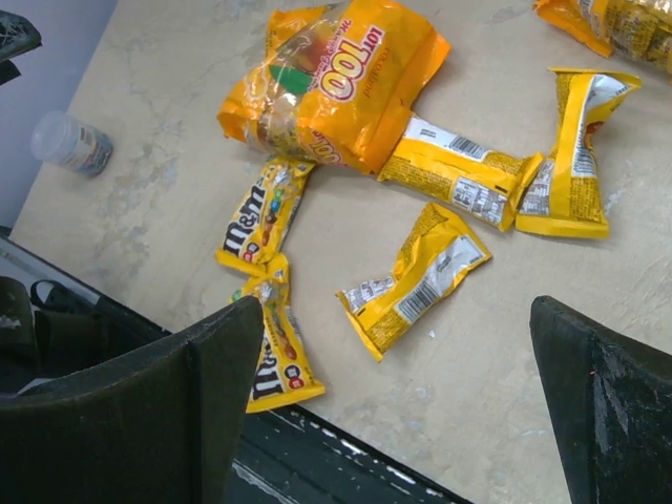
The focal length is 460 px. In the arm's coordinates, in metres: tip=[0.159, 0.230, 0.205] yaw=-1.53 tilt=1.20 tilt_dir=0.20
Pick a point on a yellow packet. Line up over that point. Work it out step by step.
Yellow packet: pixel (443, 251)
Where the gripper would land: (506, 349)
Offset right in the picture ~ -0.038 m
Offset up in the picture ~ 0.072 m
Picture right, in the arm's axes = (cos(yaw), sin(yaw)) = (cos(-1.53), sin(-1.53)) = (0.041, -0.999)
Picture up, in the arm's axes = (-sin(yaw), cos(yaw)) = (0.999, 0.041)
Move = offset right * picture right + offset up * picture up = -0.038 * (0.041, -0.999) + 0.072 * (0.999, 0.041) = (0.070, 0.041) m
New position = tip + move = (0.159, 0.230) + (0.070, 0.041) = (0.229, 0.271) m
Length of the move = sqrt(0.070**2 + 0.041**2) = 0.081 m
Already lined up (within 0.02 m)? 0.081 >= 0.02, so no
